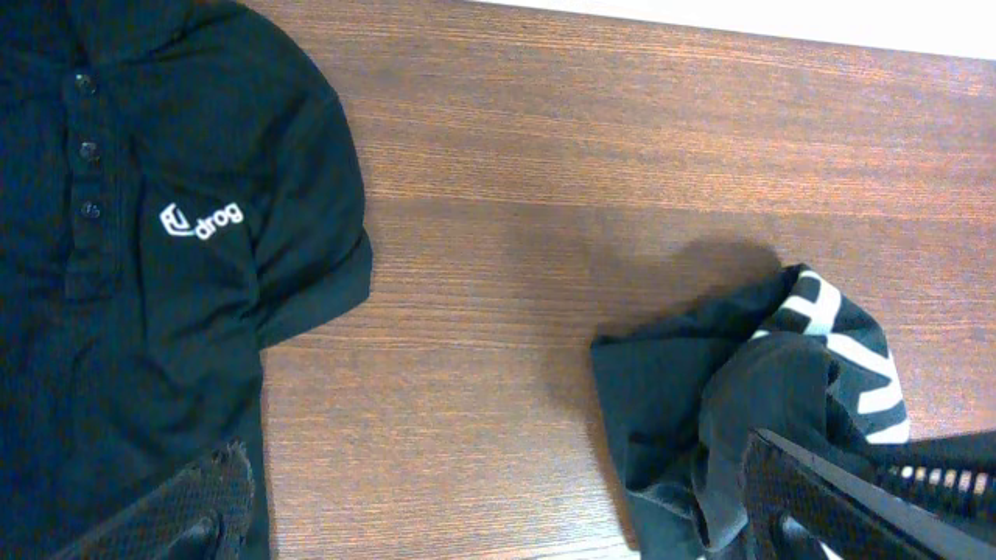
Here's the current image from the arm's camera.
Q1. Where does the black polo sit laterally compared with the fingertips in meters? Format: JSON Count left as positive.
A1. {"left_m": 0.191}

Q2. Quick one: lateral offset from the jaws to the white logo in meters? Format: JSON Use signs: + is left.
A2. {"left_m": 0.167}

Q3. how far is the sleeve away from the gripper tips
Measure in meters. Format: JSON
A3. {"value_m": 0.261}

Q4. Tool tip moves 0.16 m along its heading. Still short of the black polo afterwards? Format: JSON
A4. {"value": true}

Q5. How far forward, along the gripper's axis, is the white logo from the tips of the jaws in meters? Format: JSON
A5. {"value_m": 0.223}

